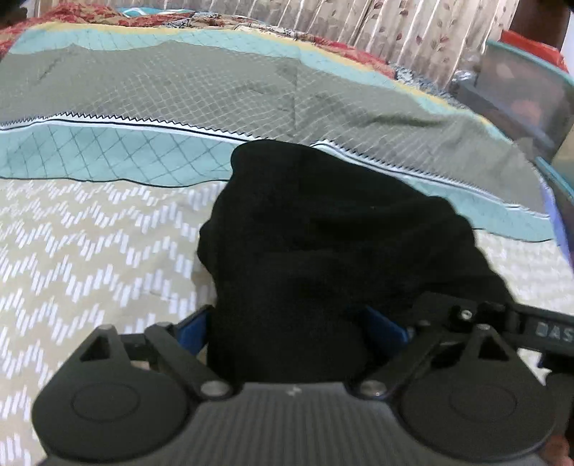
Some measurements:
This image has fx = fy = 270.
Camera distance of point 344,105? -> 0.371 m
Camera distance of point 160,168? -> 0.260 m
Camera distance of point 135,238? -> 0.190 m
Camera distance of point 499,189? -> 0.430 m
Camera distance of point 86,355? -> 0.069 m
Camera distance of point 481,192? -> 0.404 m
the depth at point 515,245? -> 0.371 m
